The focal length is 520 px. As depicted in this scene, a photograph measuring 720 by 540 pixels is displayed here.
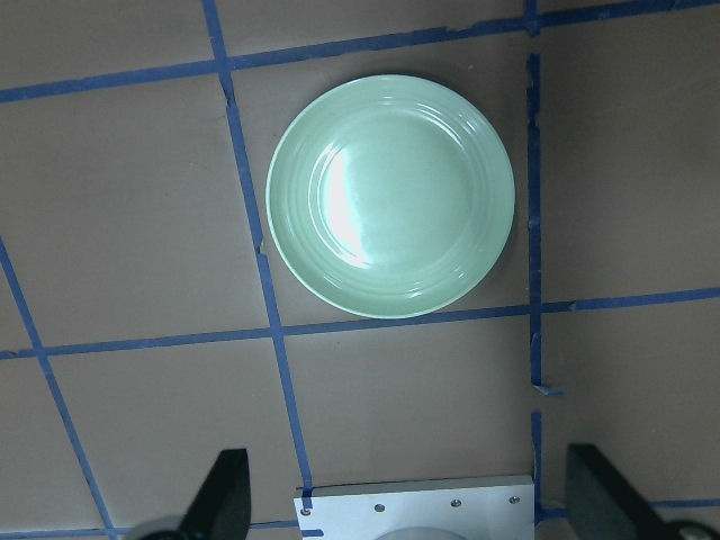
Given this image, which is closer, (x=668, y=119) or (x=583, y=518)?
(x=583, y=518)

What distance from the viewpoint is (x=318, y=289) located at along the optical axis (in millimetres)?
462

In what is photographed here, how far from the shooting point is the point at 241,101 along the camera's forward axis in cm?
41.8

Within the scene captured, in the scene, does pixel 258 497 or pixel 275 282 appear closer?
pixel 275 282

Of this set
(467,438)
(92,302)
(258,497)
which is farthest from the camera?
(258,497)

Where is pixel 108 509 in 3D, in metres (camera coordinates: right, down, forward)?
(-0.291, 0.273, 0.589)

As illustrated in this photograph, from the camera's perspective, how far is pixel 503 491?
0.532 meters

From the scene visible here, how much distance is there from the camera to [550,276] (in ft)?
1.507

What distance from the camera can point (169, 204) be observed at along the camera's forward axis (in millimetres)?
453

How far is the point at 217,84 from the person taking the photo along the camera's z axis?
0.414 meters

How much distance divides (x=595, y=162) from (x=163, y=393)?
0.457 metres

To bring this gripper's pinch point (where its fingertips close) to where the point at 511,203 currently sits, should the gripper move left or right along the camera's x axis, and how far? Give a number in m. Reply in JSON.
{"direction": "right", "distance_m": 0.108}

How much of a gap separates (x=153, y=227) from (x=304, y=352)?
17.9 cm

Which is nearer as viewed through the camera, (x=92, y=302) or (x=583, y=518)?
(x=583, y=518)

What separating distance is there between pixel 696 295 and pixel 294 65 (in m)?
0.397

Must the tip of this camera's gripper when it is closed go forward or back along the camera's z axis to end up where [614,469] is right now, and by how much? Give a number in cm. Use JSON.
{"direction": "back", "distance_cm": 3.1}

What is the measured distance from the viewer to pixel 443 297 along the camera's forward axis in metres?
0.459

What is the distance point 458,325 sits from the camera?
1.581 feet

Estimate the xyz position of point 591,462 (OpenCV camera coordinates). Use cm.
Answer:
(5.8, 5.0, 13.3)

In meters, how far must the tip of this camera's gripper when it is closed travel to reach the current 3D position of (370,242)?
0.304

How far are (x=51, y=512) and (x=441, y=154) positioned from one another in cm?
59.1

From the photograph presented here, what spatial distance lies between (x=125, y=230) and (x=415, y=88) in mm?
281

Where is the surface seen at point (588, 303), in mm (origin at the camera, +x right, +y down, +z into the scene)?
(201, 31, 467)

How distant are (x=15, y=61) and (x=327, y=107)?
255 mm

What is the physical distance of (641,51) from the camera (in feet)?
1.279

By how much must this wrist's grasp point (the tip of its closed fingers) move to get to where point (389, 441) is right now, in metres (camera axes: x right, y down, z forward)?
(0.014, 0.119, 0.373)

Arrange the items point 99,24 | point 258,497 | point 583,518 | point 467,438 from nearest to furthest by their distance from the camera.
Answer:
point 583,518 → point 99,24 → point 467,438 → point 258,497
